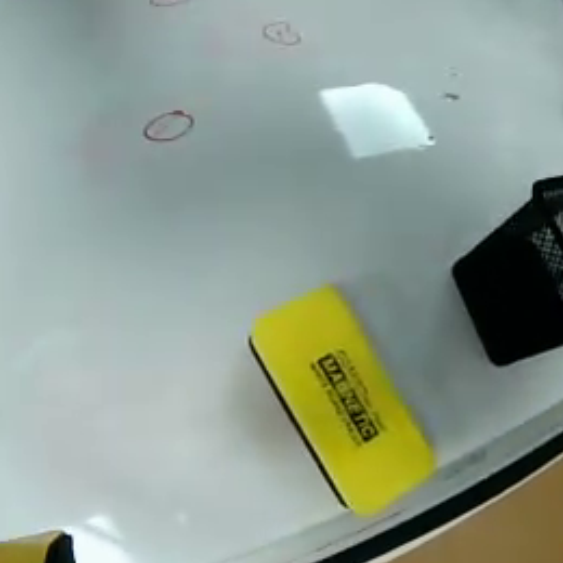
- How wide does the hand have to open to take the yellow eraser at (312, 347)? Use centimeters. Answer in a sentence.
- It measures about 5.0 centimeters.
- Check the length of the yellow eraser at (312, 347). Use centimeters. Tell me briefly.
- Roughly 10.9 centimeters.
